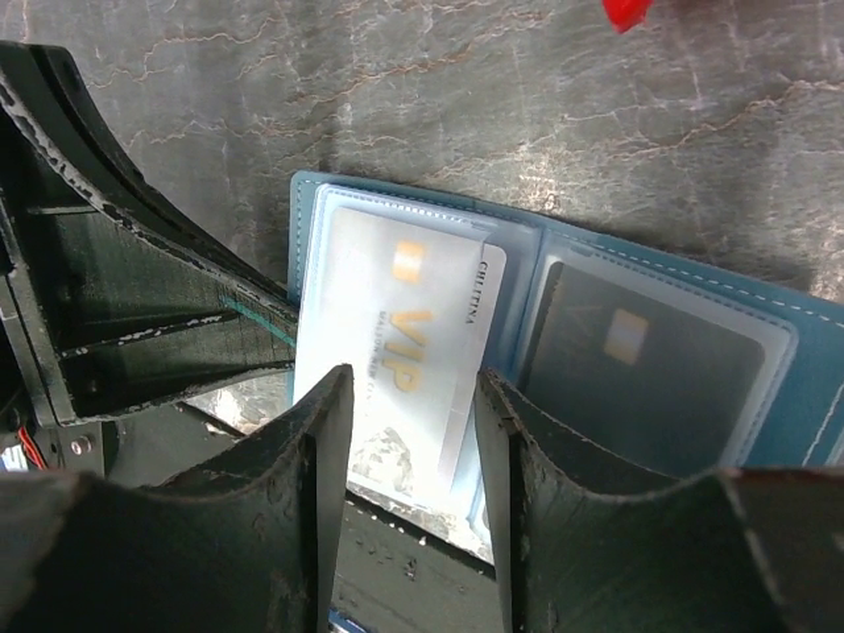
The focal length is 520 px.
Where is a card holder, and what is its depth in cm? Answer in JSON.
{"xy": [774, 383], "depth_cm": 10.7}
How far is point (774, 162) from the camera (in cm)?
11.7
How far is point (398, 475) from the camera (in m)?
0.165
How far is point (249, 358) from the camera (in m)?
0.171
